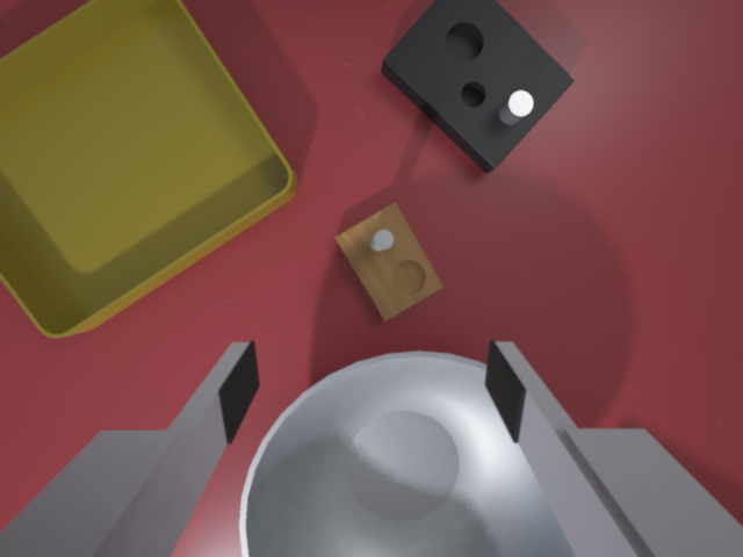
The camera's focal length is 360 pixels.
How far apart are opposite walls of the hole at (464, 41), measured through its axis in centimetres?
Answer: 2.3
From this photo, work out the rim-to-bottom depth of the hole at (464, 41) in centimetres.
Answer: 0.8
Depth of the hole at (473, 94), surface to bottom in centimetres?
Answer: 1.0
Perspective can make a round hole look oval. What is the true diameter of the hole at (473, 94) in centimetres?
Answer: 1.5
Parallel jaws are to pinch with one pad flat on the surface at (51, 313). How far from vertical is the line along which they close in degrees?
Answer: 90
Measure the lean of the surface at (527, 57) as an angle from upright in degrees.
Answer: 90
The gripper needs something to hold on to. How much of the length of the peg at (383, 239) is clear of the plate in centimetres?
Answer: 4.8
